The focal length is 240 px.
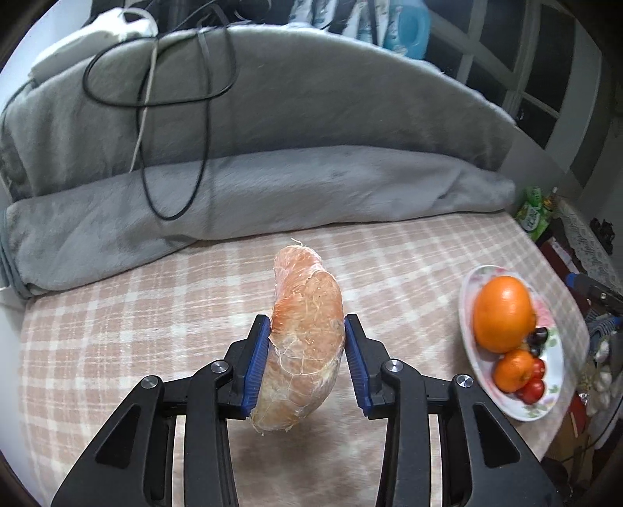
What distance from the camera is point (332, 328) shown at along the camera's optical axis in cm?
10.2

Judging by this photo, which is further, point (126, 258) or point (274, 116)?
point (274, 116)

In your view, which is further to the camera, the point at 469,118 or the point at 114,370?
the point at 469,118

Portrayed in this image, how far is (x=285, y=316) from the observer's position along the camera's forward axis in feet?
0.355

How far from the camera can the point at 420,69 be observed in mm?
200

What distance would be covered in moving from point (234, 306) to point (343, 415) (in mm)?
117

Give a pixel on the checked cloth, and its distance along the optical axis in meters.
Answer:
(117, 331), 0.140 meters

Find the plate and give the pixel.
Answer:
(551,385)

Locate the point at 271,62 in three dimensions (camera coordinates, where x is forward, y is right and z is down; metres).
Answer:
(0.161, -0.034, -0.169)

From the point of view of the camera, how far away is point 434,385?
0.220ft

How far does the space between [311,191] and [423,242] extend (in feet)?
0.502

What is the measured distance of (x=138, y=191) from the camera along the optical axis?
0.172 m

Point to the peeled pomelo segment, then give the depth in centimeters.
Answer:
(306, 335), 9.9 centimeters

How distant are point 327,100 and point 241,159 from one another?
0.105m

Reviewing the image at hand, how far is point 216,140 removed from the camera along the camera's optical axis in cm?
20.0

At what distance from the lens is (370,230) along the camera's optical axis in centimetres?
27.0

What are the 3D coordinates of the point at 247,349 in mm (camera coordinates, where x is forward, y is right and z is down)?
(86, -25, 37)

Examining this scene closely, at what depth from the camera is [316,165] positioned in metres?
0.225

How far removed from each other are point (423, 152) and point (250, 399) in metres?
0.346

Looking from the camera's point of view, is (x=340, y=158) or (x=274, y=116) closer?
(x=274, y=116)
